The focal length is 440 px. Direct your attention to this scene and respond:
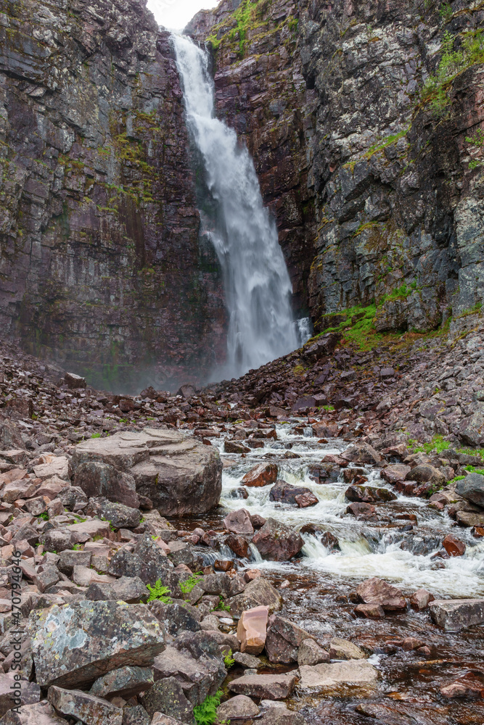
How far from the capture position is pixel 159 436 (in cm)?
952

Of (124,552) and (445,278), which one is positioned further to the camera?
(445,278)

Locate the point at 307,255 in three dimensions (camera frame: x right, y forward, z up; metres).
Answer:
(5.02, 33.62, 8.22)

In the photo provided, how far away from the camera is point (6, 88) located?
1130 inches

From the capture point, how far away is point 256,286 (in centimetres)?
3588

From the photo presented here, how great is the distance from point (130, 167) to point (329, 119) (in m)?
16.2

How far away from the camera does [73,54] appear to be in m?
31.9

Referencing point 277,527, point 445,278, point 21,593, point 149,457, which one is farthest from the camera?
point 445,278

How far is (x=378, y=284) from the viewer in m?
25.5

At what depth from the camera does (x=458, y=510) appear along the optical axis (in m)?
7.15

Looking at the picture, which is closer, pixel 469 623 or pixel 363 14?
pixel 469 623

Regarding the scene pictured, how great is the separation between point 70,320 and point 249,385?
618 inches

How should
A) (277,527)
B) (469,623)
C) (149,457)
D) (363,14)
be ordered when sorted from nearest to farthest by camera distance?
(469,623), (277,527), (149,457), (363,14)

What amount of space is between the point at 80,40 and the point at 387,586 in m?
40.4

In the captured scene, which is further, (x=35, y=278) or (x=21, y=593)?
(x=35, y=278)

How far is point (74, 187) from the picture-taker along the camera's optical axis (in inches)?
1265

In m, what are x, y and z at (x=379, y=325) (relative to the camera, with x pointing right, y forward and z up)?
(7.37, 23.38, 2.00)

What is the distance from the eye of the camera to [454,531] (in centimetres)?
659

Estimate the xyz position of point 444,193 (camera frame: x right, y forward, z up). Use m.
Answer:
(9.17, 19.81, 7.64)

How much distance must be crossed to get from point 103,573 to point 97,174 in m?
35.3

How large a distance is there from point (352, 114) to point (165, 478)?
28861 mm

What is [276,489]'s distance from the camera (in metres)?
8.60

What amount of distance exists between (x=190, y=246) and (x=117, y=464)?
32.3m
